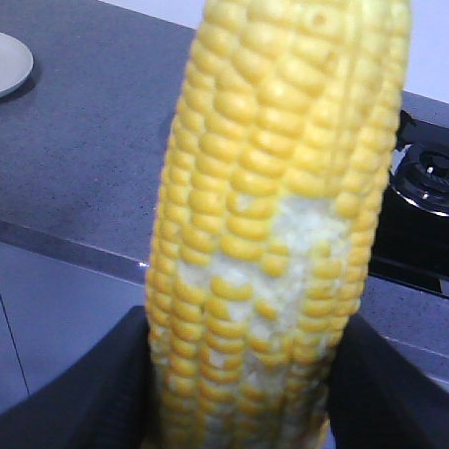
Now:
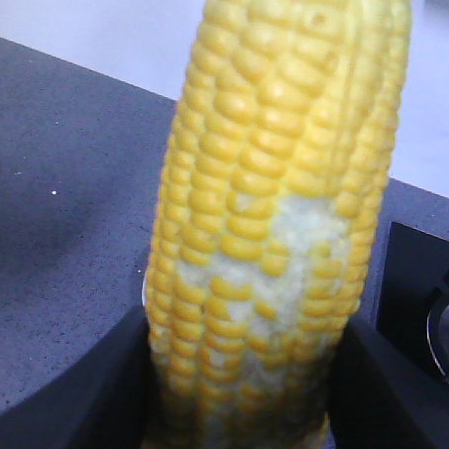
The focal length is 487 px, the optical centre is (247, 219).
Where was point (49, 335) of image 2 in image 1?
[105, 165]
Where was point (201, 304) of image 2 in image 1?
moved
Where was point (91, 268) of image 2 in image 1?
[126, 128]
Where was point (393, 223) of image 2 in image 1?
hidden
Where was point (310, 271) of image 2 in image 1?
moved
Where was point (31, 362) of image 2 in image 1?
[97, 180]
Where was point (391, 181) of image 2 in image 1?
hidden
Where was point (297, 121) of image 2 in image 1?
moved
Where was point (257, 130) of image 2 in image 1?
moved
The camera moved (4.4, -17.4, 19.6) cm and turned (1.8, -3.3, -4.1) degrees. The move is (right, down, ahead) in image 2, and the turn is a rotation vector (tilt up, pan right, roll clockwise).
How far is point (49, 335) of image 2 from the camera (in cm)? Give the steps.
Same point in image 1: (105, 165)
Lens distortion: small
Without the rotation = (105, 165) rotated by (-1.8, 3.3, 4.1) degrees = (139, 172)
Disparity in y = 172 - 335 = -163 px
Pixels from centre = 172 - 219 = -47 px
Depth = (focal length * move down - pixels from centre * move ahead) / disparity = (487 * (-17.4) - (-47) * 19.6) / (-163) = (-8473.8 - (-921.2)) / (-163) = -7552.6 / (-163) = 46.3 cm
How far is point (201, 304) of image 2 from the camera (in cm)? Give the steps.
Same point in image 1: it moved, so can't triangulate
Depth by eye: about 9.3 cm
